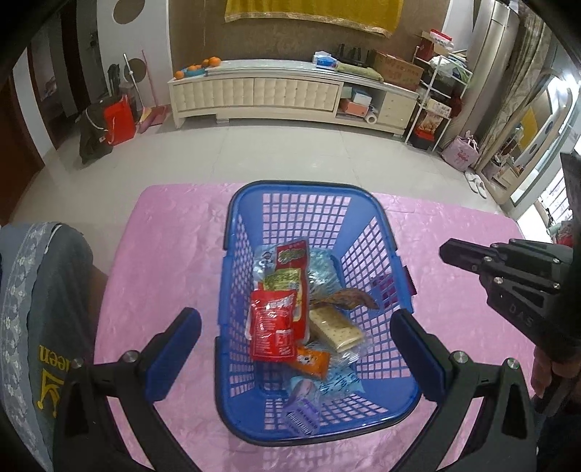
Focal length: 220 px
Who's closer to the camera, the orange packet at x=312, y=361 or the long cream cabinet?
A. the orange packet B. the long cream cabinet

A. the orange packet

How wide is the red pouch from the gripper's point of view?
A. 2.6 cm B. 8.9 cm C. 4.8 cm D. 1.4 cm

C. 4.8 cm

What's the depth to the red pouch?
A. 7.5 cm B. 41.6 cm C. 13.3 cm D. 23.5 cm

D. 23.5 cm

